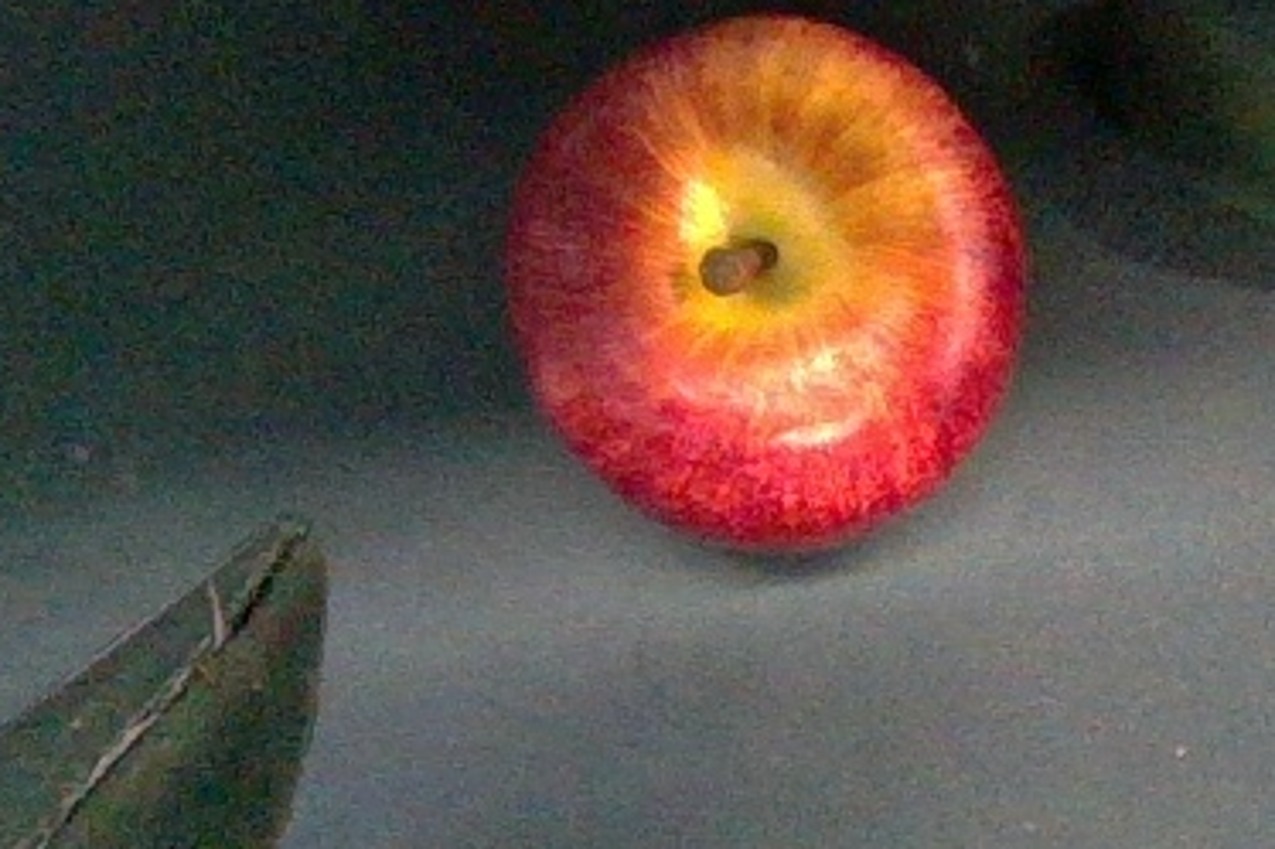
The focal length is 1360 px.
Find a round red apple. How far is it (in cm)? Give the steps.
Pixel: (765, 257)
Endpoints: (624, 66), (913, 501)
Apparent size = √((913 − 624)² + (501 − 66)²) = 522 px
Actual size ≈ 7.2 cm
Distance from the camera = focal length × actual size / apparent size = 1360 × 7.2 / 522 = 18.8 cm
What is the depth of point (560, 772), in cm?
23.3
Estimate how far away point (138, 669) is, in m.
0.079
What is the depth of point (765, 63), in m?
0.189
